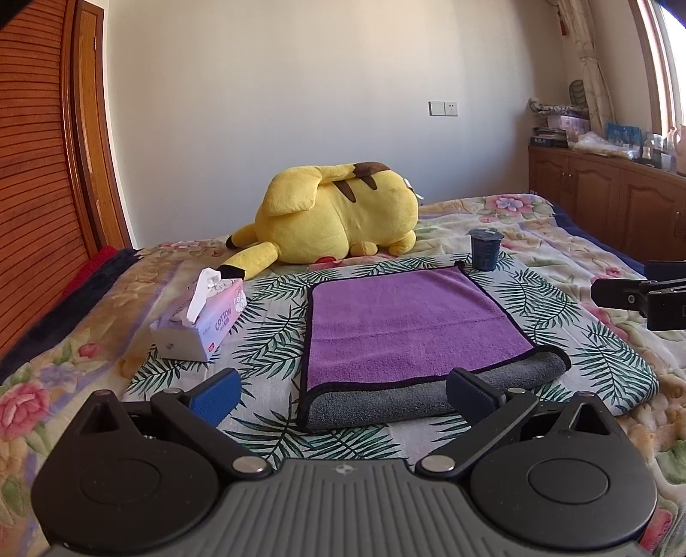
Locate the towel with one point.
(412, 325)
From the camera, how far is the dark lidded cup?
53.1 cm
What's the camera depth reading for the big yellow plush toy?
68.4 cm
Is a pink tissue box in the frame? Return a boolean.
True
